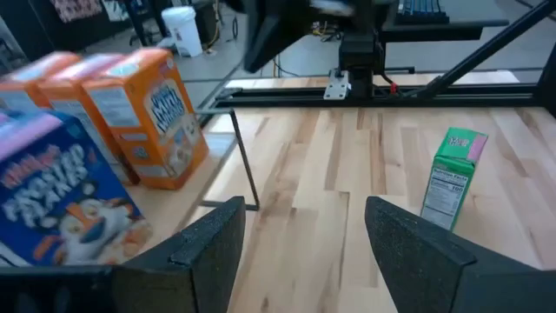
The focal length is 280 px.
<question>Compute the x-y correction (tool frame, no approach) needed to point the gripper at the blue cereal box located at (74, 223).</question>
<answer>left: 0.147m / down: 0.048m</answer>
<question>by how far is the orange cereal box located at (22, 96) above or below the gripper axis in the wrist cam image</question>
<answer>up: 0.021m</answer>
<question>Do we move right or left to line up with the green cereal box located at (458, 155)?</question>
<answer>right</answer>
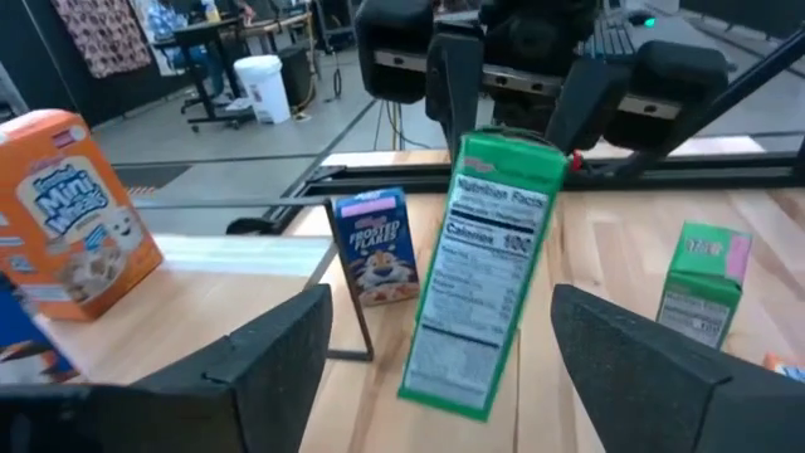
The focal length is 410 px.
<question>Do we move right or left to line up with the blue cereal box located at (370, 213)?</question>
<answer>left</answer>
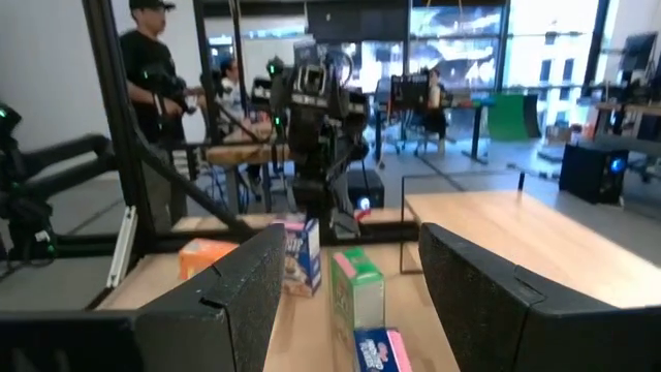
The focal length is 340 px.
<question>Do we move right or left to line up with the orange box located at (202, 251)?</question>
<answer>left</answer>
